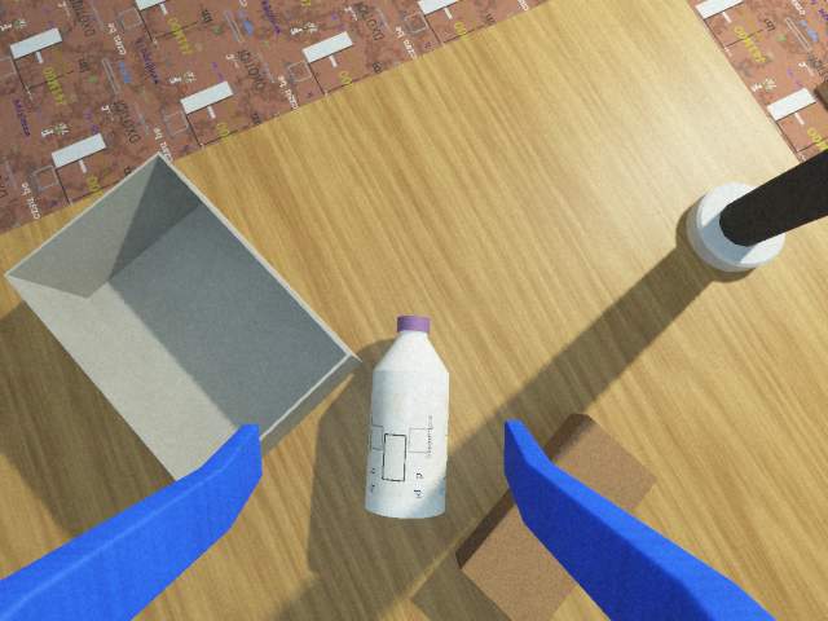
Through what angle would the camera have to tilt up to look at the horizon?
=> about 79°
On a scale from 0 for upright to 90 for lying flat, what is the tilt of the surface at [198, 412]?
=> about 89°
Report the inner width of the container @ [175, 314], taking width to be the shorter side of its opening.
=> about 14.9cm
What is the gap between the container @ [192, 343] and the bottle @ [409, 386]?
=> about 1.6cm
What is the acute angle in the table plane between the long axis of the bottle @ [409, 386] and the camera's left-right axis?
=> about 87°
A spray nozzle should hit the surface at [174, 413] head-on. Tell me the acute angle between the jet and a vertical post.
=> about 90°
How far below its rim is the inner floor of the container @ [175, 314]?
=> about 8.9cm
